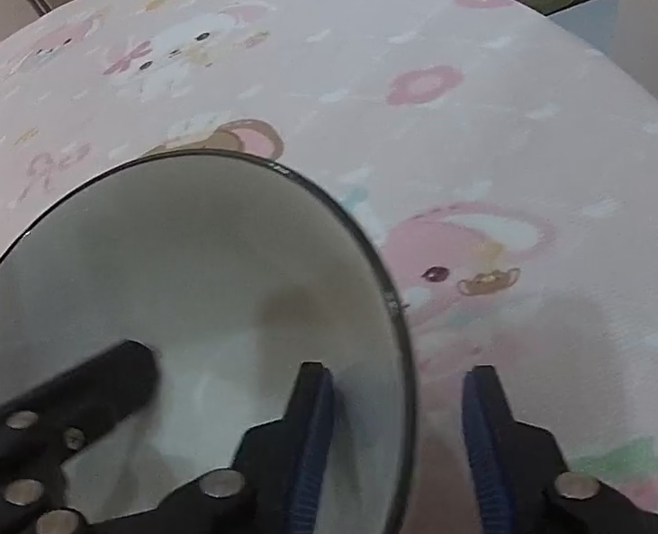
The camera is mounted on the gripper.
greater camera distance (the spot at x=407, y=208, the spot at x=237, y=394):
spot at x=407, y=208
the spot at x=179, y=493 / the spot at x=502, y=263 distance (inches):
4.4
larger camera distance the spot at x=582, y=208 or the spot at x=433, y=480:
spot at x=582, y=208
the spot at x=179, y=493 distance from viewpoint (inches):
3.0
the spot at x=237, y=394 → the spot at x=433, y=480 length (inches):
2.1
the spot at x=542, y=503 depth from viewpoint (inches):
2.8
